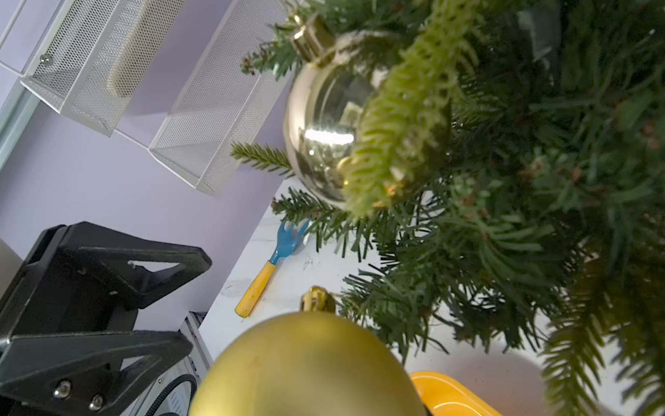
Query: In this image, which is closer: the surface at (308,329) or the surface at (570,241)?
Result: the surface at (308,329)
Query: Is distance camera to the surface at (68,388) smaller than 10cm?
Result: no
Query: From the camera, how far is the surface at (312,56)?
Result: ~10.6cm
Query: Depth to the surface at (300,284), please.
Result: ~52.3cm
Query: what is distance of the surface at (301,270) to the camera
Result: ~53.4cm
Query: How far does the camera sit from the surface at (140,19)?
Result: ~38.0cm
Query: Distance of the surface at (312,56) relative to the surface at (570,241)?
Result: ~10.0cm
